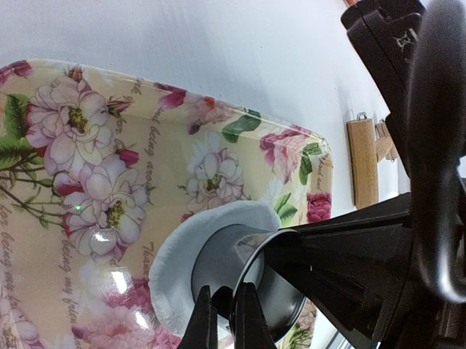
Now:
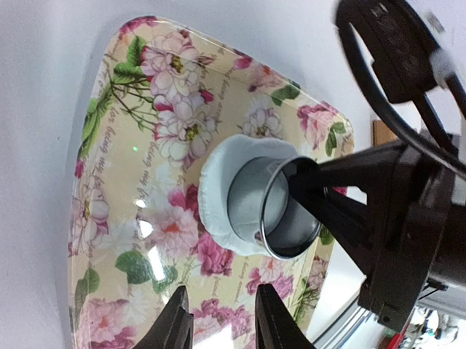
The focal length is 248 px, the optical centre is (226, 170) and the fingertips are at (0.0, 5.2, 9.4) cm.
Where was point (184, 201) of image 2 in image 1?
[125, 299]
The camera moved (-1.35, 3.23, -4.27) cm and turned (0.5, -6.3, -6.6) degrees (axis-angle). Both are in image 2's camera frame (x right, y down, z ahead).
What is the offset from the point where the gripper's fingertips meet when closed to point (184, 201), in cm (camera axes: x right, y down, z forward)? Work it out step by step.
In image 1: (125, 299)
Lens distortion: too large to triangulate
Estimated depth ≈ 13.2 cm
Right of the camera = (x - centre x) · depth / focal length = (184 - 226) · 13.2 / 248 = -2.2 cm
Down from the camera = (y - centre y) · depth / focal length = (201 - 170) · 13.2 / 248 = 1.6 cm
Offset = (right, down, depth) - fingertips = (-2.2, 1.6, 13.2) - (0.0, 5.2, 9.4) = (-2.2, -3.6, 3.8) cm
Between the fingers? no
